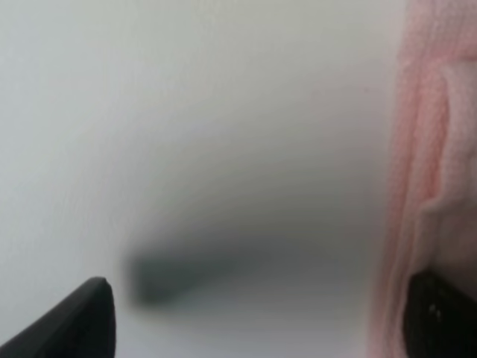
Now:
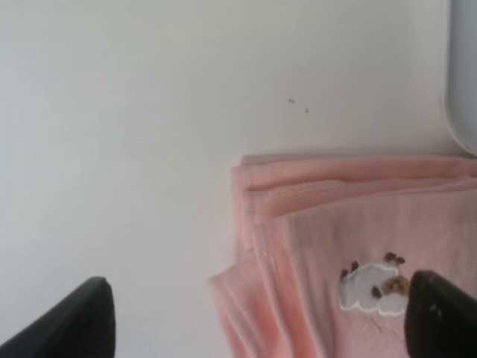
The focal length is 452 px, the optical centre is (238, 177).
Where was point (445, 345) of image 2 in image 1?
on the gripper
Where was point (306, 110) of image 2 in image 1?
out of view
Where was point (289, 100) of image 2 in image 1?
out of view
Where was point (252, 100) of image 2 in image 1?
out of view
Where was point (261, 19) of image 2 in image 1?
out of view
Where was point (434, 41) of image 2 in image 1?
out of view
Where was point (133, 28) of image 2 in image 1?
out of view
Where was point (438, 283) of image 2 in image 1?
on the gripper
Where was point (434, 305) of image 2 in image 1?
on the gripper
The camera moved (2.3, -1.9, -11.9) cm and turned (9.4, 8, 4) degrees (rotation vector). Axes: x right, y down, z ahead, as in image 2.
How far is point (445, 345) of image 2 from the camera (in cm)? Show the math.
Match in image 1: it moves with the camera, so can't triangulate
Depth ~ 9.1 cm
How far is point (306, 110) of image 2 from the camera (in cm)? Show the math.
Match in image 1: out of view, so can't triangulate
Depth ~ 21.3 cm
